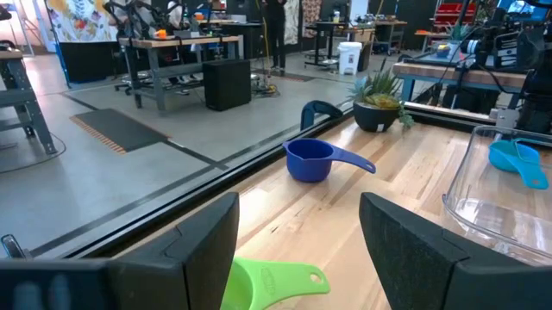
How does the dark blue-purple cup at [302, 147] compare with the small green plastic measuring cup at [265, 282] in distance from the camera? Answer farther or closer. farther
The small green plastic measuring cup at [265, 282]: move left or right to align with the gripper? right
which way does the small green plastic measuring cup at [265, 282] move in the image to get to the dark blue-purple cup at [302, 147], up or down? up
